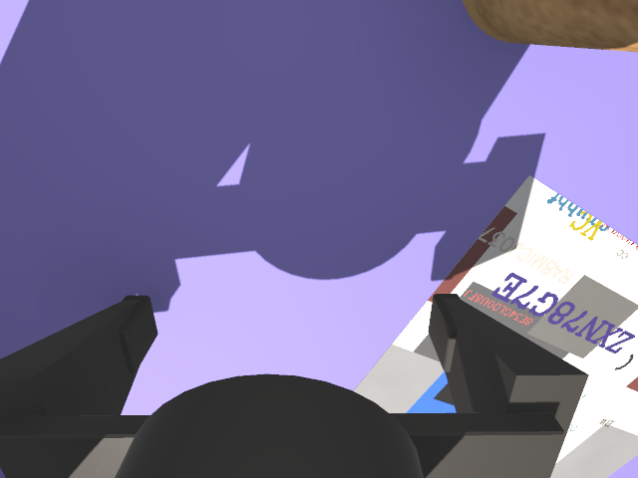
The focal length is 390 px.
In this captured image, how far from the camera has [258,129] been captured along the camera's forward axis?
126mm

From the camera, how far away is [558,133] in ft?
0.456

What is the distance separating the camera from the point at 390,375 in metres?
0.189

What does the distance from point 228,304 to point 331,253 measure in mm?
46

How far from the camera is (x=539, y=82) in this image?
12.9cm

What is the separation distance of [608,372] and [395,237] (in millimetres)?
155

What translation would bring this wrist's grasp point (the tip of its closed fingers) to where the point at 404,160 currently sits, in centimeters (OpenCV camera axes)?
(4.0, -5.6, -0.8)

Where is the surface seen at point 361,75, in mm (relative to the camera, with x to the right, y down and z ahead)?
(13, -51, 122)

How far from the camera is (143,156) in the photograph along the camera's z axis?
0.126 metres

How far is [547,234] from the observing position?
159 millimetres

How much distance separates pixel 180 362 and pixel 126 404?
0.036m

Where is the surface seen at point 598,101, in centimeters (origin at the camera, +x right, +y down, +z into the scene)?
(9.7, -4.8, 13.5)

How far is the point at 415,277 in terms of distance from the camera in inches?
6.38

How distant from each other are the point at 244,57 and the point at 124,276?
0.295 feet

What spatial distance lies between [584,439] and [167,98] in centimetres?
29.0

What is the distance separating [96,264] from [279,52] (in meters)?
0.098

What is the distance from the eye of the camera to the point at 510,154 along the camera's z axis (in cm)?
14.1

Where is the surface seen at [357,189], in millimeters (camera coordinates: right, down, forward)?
(14, -18, 140)

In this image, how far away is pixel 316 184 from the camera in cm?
13.7
